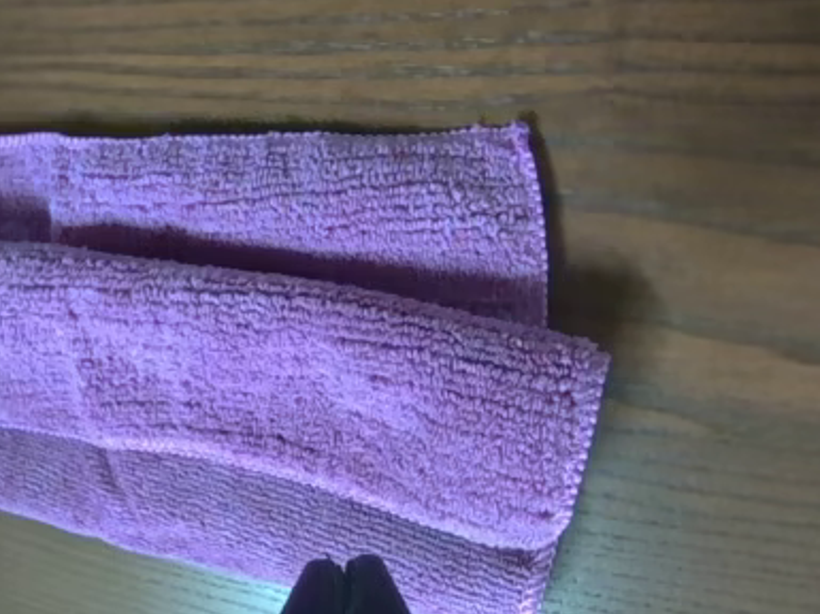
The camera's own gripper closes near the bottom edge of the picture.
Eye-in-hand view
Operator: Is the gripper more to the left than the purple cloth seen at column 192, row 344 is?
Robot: no
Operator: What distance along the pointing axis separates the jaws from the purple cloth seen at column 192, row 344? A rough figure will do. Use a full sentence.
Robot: The axial distance from the jaws to the purple cloth seen at column 192, row 344 is 4 in.
